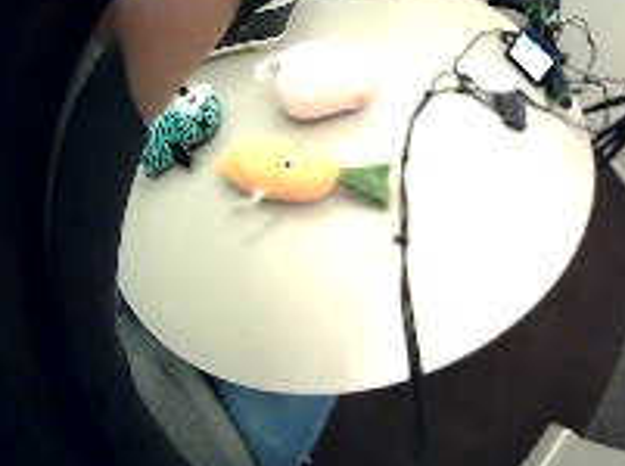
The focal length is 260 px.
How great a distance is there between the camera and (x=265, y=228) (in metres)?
0.331

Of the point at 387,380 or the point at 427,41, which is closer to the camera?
the point at 387,380

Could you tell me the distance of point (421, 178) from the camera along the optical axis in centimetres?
31.1

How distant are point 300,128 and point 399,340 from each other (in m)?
0.306

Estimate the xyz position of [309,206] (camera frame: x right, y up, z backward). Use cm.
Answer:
(-0.4, 3.2, -32.9)

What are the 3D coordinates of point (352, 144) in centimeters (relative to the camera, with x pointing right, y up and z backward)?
(5.0, 12.0, -33.8)

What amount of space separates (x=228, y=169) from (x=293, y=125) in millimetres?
121

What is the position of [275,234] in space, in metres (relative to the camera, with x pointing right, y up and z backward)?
(-0.047, -0.002, -0.327)

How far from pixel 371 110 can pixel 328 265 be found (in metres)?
0.235

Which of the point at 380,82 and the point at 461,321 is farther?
the point at 380,82

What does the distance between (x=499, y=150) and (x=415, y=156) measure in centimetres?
14.9

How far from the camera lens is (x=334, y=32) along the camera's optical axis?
429 mm

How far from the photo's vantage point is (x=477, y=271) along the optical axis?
0.264m

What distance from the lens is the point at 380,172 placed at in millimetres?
298

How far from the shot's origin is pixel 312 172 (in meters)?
0.281

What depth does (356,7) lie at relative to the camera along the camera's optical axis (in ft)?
1.523

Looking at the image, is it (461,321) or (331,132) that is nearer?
(461,321)

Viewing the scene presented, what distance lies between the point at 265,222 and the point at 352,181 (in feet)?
0.400

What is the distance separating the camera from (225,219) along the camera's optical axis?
1.126 feet

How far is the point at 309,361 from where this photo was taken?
283 mm

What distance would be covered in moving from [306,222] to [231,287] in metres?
0.126
